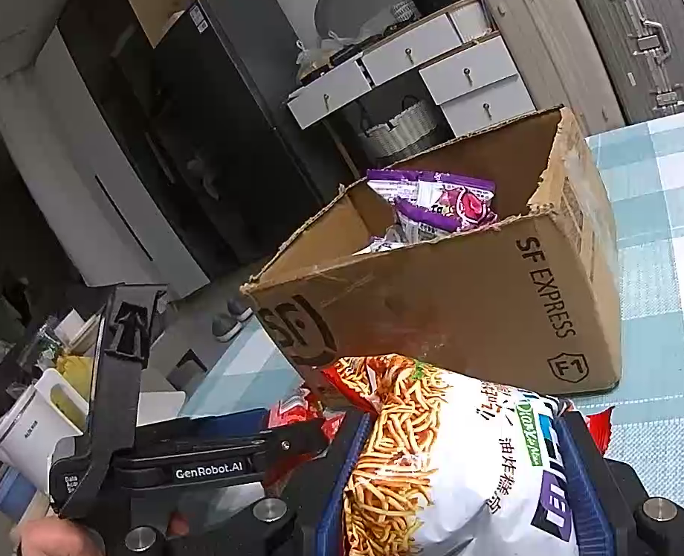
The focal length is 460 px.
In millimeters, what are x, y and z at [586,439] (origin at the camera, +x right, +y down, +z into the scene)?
(56, 38, 90)

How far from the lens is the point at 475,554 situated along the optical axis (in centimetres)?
8.3

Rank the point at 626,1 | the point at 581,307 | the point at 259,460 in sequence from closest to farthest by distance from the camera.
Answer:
the point at 581,307
the point at 259,460
the point at 626,1

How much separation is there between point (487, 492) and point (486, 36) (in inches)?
74.16

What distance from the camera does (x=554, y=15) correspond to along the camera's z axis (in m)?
1.38

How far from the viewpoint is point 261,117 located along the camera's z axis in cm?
220.9

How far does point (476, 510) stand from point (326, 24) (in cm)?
259.5

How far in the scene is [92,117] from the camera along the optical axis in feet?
9.47

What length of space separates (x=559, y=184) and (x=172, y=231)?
3.35 m

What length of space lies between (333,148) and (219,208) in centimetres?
86.8

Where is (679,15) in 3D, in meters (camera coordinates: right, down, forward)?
(1.124, -1.009, 1.105)

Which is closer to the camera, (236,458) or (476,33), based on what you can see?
(236,458)

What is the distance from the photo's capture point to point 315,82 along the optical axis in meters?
2.02

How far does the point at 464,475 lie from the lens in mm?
89

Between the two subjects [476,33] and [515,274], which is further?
[476,33]

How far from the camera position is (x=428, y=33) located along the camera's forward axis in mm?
1675

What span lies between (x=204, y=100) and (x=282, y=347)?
2389 mm

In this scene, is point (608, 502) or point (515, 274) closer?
point (608, 502)

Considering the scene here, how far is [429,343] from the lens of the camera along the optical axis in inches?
8.83

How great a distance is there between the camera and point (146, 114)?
265.6cm

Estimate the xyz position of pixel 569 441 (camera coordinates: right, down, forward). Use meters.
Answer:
(0.051, 0.038, 0.091)

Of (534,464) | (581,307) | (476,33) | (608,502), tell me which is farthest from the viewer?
(476,33)

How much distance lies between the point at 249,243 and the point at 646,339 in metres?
2.83
